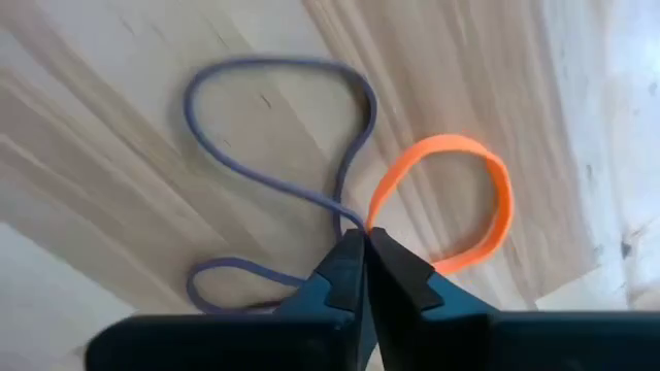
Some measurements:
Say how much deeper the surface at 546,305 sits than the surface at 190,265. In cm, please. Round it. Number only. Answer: 5
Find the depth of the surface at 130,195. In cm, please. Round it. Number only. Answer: 10
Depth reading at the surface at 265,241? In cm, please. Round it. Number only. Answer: 12
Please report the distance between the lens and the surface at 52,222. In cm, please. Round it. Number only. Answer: 10
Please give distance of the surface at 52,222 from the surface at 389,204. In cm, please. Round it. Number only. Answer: 11
